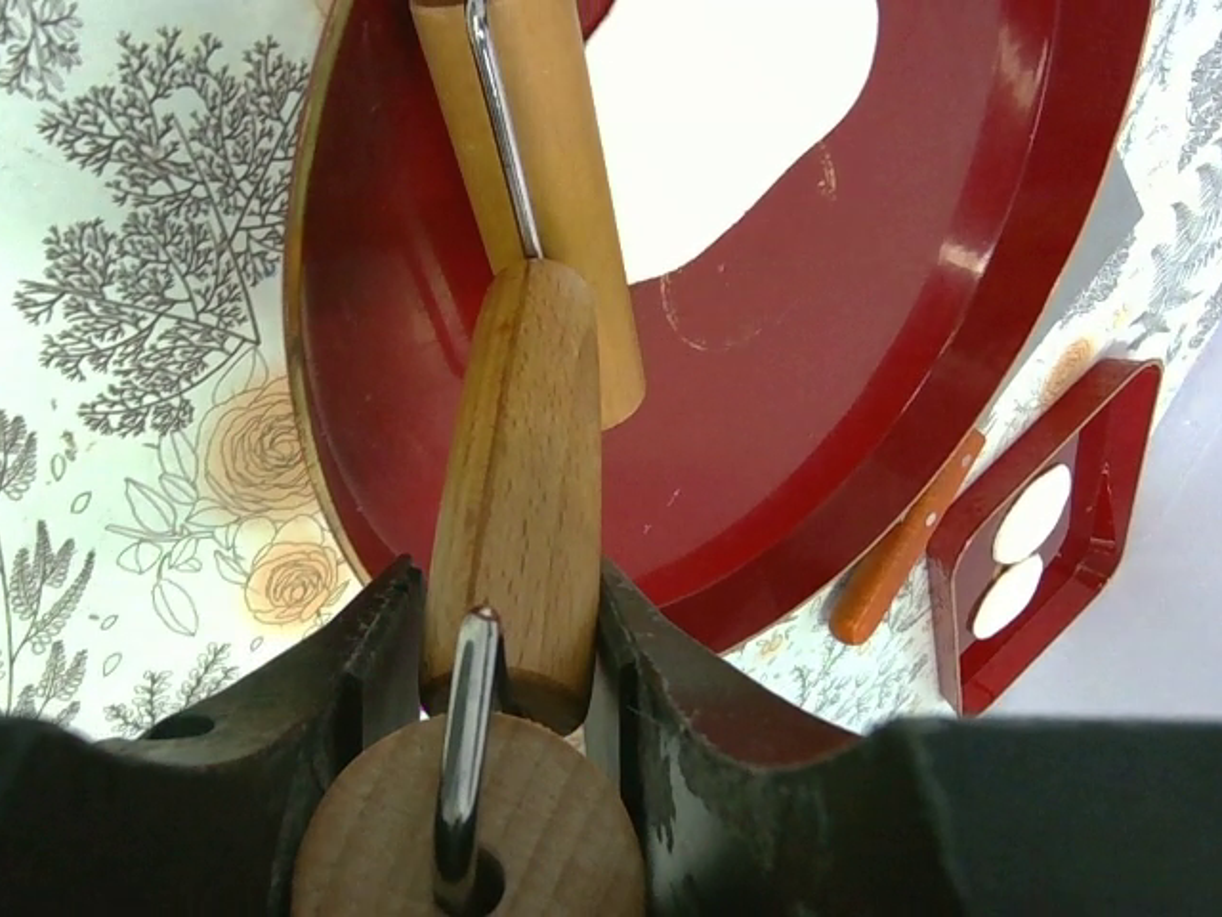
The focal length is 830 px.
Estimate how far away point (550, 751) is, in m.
0.085
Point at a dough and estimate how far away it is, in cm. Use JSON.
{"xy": [728, 77], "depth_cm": 21.4}
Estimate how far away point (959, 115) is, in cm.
27.4
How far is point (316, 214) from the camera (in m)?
0.169
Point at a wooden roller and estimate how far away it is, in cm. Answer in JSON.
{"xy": [520, 511], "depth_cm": 12.4}
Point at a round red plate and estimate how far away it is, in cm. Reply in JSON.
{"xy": [835, 335], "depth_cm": 29.6}
